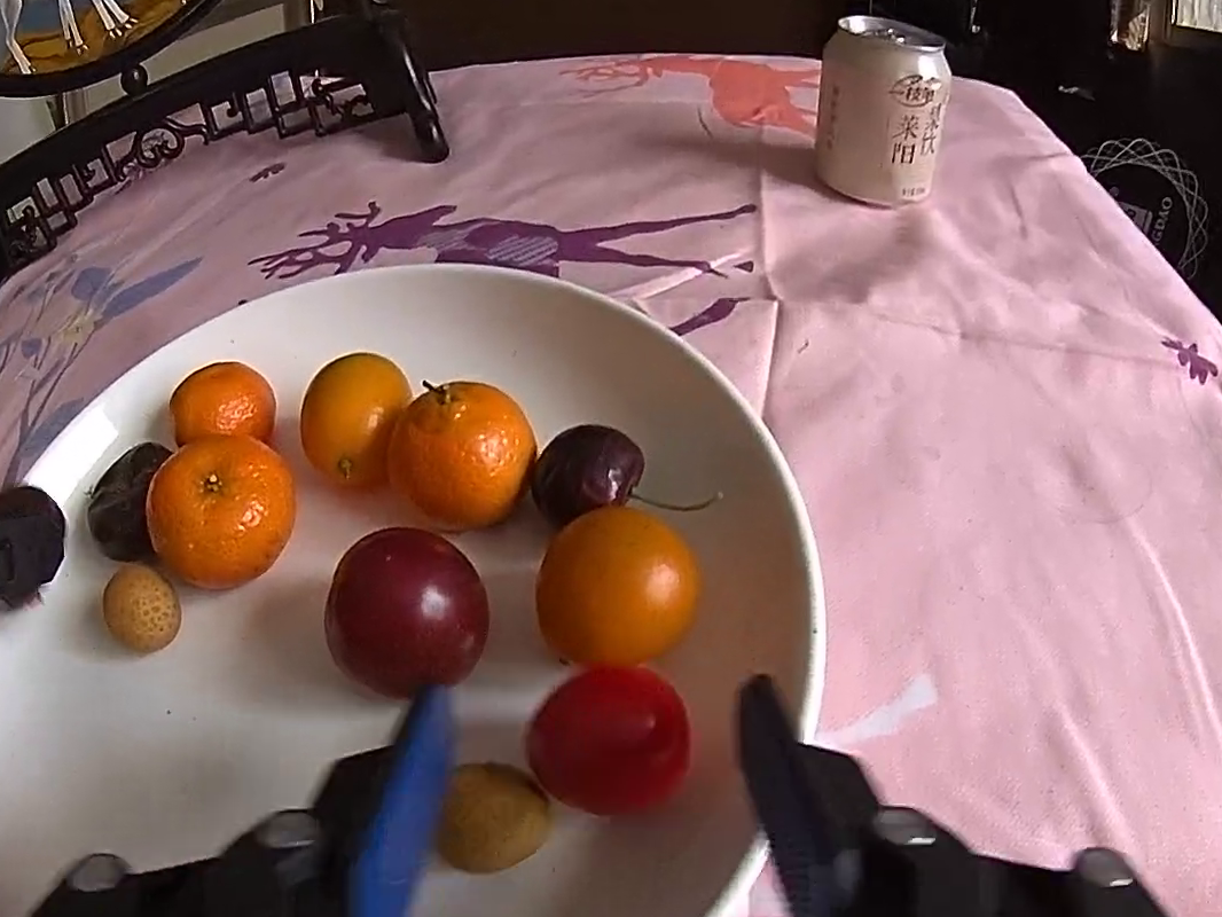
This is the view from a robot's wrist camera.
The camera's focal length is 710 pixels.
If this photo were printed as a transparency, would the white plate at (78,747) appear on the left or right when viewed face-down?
right
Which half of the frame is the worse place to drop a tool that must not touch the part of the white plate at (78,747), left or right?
left
